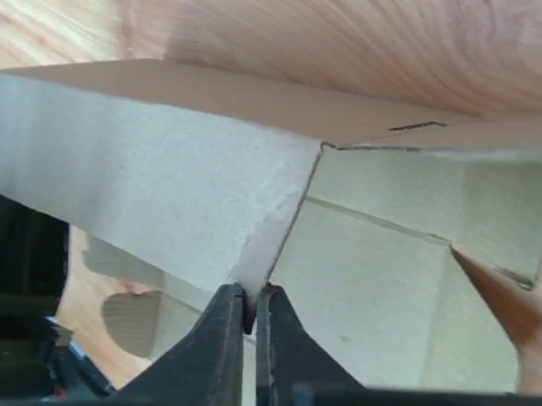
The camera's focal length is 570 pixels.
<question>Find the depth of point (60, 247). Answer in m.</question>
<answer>0.262m</answer>
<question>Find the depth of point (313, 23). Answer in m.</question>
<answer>0.234m</answer>
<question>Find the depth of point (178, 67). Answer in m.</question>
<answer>0.272m</answer>
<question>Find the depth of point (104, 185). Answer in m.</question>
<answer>0.186m</answer>
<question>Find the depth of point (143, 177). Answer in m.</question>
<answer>0.175m</answer>
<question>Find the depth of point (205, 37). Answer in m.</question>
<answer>0.279m</answer>
